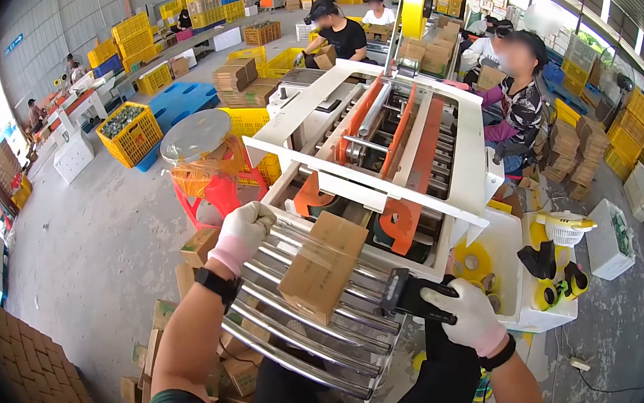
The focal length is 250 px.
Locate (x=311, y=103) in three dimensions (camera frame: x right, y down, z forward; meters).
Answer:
(-0.030, -0.265, 0.623)

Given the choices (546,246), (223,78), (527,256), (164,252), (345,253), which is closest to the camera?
(345,253)

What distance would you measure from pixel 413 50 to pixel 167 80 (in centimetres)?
346.0

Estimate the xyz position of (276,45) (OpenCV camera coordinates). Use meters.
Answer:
(-0.801, -2.611, 3.454)

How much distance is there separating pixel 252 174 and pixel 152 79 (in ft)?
10.047

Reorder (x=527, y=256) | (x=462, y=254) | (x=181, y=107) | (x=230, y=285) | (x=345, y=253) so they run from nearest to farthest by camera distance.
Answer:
1. (x=230, y=285)
2. (x=345, y=253)
3. (x=527, y=256)
4. (x=462, y=254)
5. (x=181, y=107)

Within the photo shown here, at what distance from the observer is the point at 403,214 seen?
55.7 centimetres

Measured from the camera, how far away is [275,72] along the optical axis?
76.59 inches

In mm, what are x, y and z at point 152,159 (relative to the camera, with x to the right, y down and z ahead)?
(-1395, -331, 1623)

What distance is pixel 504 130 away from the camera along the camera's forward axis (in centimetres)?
98.1

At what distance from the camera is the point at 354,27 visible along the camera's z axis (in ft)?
6.424

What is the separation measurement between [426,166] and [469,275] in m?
0.644

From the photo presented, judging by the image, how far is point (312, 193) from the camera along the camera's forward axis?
23.68 inches

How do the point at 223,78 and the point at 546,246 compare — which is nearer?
the point at 546,246

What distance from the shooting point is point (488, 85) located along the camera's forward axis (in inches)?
54.69

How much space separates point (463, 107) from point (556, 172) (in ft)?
5.681

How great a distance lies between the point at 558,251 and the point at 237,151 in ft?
5.592

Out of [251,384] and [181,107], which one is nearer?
[251,384]

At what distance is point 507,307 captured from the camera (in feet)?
2.280

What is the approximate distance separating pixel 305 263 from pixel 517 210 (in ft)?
3.845

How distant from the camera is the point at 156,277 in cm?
111.3

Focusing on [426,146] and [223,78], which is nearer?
[426,146]

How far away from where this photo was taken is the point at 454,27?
259.8 centimetres
